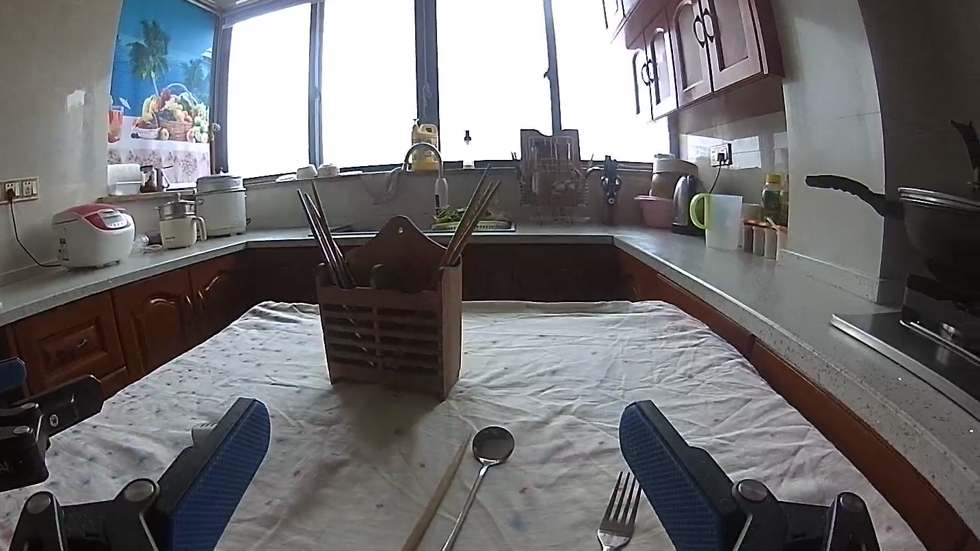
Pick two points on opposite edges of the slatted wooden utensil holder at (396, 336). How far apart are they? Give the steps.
Actual size ≈ 18.6 cm
Opposite edges: (389, 221), (389, 385)
Size in the image = 385 − 221 = 164 px
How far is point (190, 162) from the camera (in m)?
2.07
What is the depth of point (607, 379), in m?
0.45
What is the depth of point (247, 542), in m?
0.22
